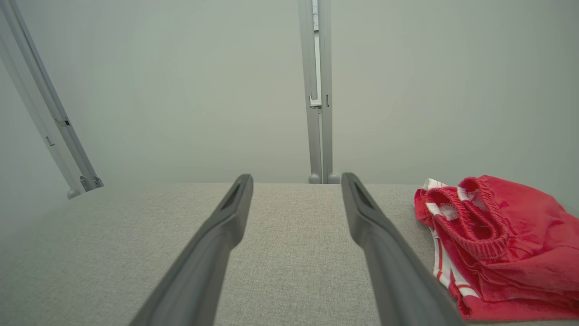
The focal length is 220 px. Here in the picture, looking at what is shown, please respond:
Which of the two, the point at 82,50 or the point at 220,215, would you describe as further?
the point at 82,50

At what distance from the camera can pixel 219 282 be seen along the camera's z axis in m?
0.071

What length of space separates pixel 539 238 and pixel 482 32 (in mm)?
537

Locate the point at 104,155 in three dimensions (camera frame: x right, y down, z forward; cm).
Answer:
(-76.2, -2.8, 89.7)

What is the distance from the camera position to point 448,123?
61.0 centimetres

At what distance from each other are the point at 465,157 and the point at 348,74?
1.358 ft

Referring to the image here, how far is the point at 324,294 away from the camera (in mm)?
236

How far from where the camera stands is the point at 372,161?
699 mm

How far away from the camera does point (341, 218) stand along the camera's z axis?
0.347 meters

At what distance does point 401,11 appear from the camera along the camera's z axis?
521 millimetres

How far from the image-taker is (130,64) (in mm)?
709

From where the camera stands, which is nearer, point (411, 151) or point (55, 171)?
point (411, 151)

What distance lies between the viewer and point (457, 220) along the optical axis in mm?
253

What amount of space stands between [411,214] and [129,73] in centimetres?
89.5

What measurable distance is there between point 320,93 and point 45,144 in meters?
0.976

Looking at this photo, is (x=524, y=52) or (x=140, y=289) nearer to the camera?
(x=140, y=289)

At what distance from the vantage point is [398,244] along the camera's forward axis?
6.8 centimetres

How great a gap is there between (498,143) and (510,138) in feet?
0.095

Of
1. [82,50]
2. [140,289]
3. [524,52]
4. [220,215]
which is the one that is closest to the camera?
[220,215]

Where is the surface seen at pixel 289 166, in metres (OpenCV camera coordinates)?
(-0.002, 0.014, 0.764)

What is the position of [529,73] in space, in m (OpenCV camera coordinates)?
(0.589, -0.220, 0.522)

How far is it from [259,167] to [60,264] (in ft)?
1.783

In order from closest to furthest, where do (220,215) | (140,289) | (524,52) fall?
(220,215) < (140,289) < (524,52)
